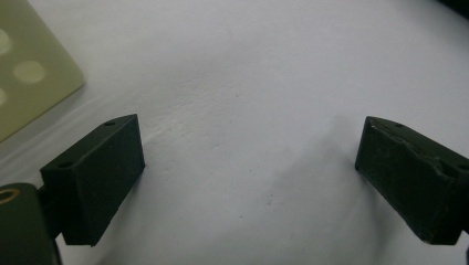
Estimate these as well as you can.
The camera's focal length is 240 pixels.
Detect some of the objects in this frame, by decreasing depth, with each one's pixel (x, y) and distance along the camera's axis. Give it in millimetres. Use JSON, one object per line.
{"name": "beige plastic board", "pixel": [37, 72], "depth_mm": 93}
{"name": "black object", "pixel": [426, 182], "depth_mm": 69}
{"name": "black object", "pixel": [84, 187], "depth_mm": 67}

